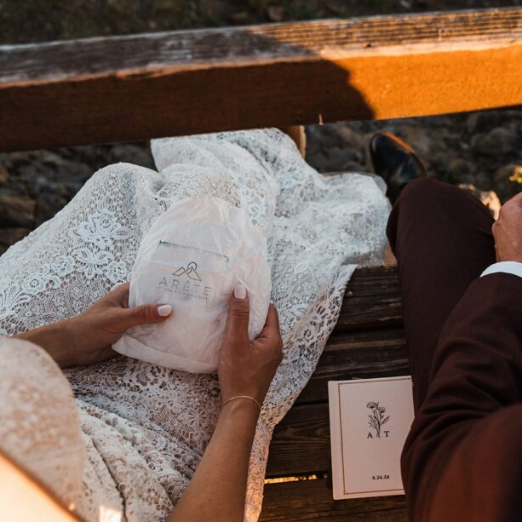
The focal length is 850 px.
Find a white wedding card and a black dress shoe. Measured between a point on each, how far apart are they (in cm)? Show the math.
White wedding card: pixel (369, 435), depth ≈ 121.8 cm
Black dress shoe: pixel (394, 163), depth ≈ 170.6 cm
Offset across the image ≈ 46.5 cm
Depth offset = 170.6 - 121.8 = 48.8 cm
Distance = √(offset across the image² + depth offset²) = √(46.5² + 48.8²) = 67.4 cm
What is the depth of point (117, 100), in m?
1.106
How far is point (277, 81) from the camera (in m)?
1.125
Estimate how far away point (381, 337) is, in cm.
131.6
